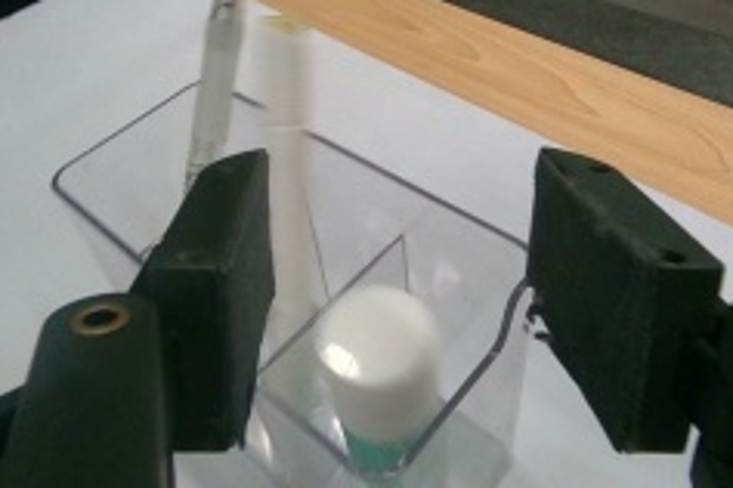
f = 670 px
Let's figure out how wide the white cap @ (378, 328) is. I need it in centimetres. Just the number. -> 2.4
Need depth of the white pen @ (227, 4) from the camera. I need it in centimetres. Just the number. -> 20.9
